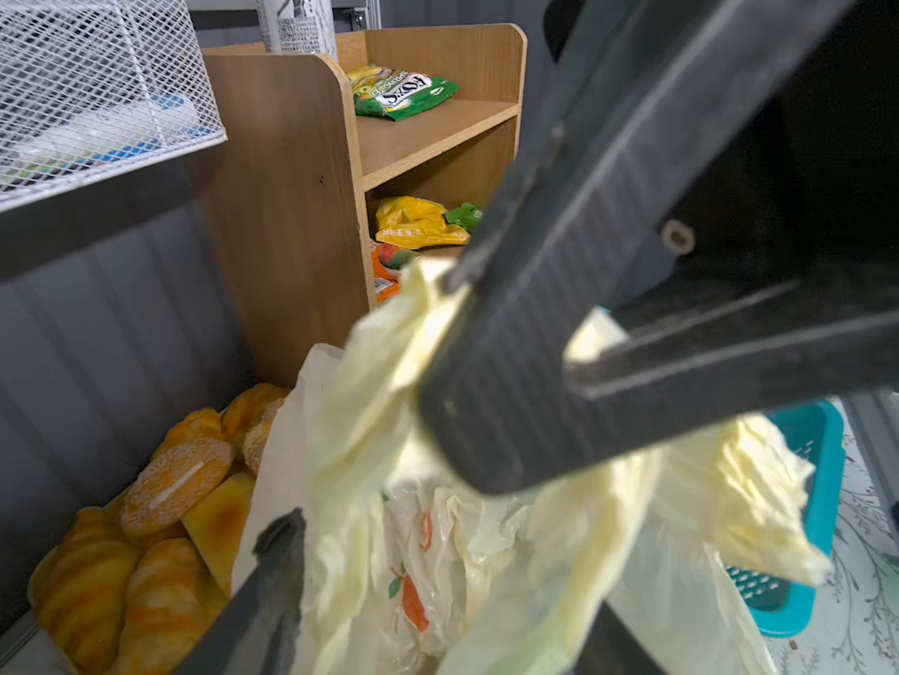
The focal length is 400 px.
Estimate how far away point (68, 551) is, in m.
0.378
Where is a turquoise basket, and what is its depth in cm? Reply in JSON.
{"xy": [783, 601], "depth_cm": 27.1}
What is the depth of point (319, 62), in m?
0.274
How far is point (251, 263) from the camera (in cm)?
46.5
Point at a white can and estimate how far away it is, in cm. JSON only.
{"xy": [286, 25], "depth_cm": 29.8}
